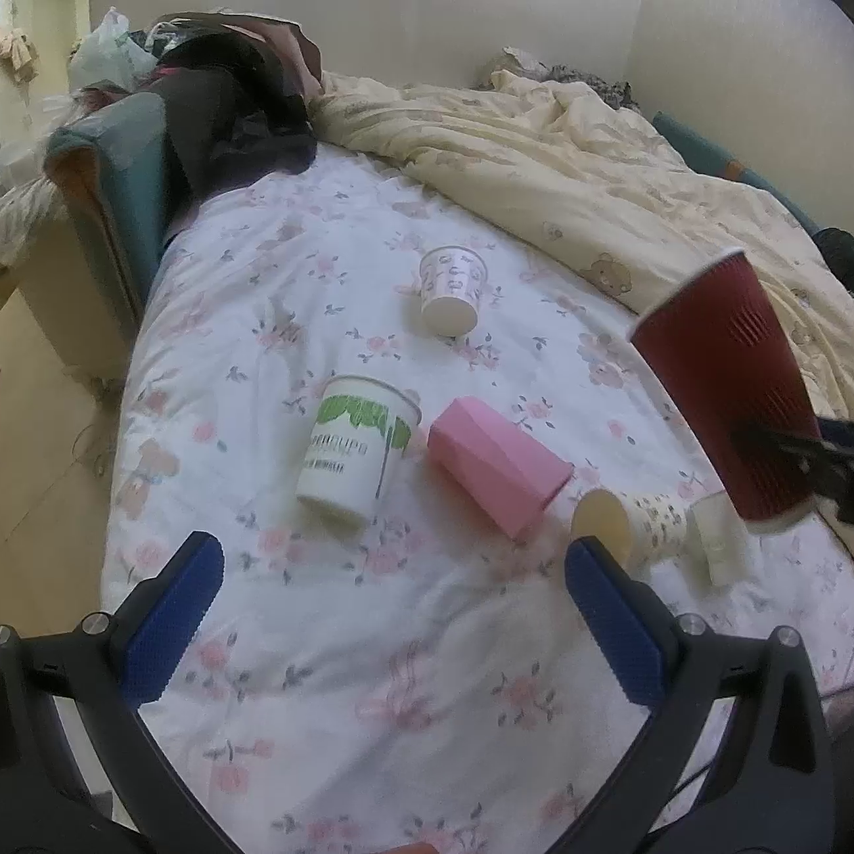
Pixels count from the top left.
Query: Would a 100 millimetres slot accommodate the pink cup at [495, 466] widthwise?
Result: Yep
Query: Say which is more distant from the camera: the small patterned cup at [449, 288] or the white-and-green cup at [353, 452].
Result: The small patterned cup is further.
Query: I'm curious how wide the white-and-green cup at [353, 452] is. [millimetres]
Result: Maybe 59 millimetres.
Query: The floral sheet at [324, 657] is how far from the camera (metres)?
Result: I'd estimate 0.215 metres.
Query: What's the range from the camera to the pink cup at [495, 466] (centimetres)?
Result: 25.2 centimetres.
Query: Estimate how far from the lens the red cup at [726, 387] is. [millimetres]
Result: Somewhere near 132 millimetres.
